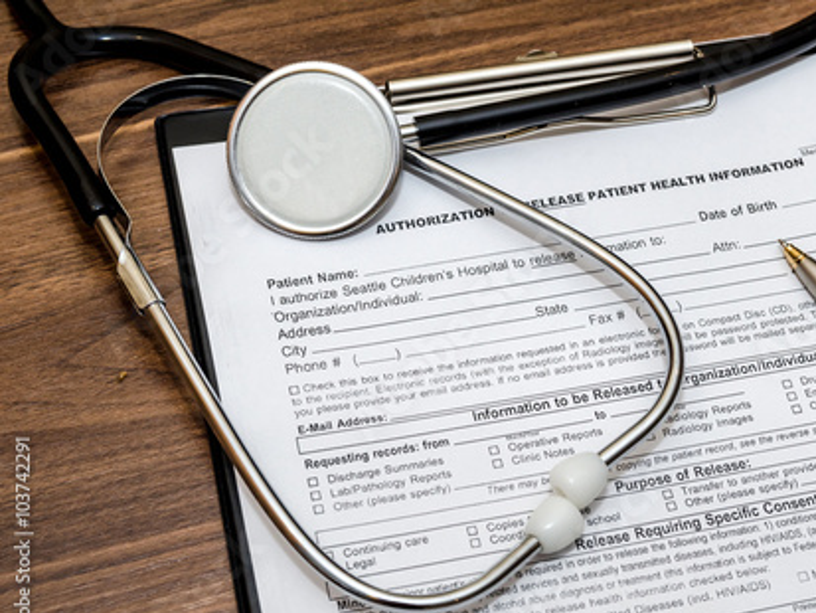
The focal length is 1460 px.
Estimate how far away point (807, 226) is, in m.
0.410
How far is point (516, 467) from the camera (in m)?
0.378
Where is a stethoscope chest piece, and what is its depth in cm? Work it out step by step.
Location: (315, 151)
Opposite edges: (309, 62), (317, 238)
Size in the image = √((317 - 309)² + (238 - 62)²) = 176 px
Actual size ≈ 4.8 cm
Distance from the camera = focal length · actual size / size in the image = 1460 · 4.8 / 176 = 39.8 cm
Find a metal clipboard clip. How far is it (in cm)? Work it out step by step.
Location: (544, 80)
Opposite edges: (390, 99), (710, 87)
Size in the image = √((710 - 390)² + (99 - 87)²) = 320 px
Actual size ≈ 9.1 cm
Distance from the camera = focal length · actual size / size in the image = 1460 · 9.1 / 320 = 41.5 cm
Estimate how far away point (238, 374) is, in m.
0.383
